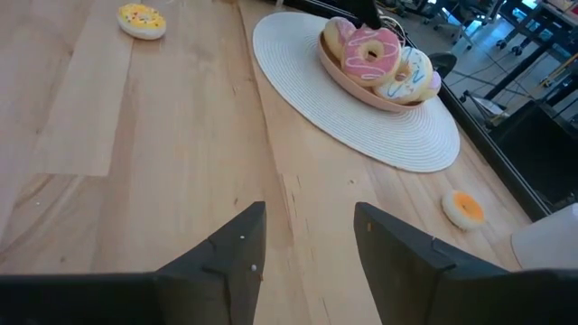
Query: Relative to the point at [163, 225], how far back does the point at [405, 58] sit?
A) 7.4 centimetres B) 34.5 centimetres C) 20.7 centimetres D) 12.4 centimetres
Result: C) 20.7 centimetres
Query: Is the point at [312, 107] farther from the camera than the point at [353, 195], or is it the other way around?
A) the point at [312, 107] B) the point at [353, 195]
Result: A) the point at [312, 107]
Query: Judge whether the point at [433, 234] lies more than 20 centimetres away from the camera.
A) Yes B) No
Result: A) Yes
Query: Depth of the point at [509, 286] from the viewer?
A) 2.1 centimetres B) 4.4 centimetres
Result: B) 4.4 centimetres
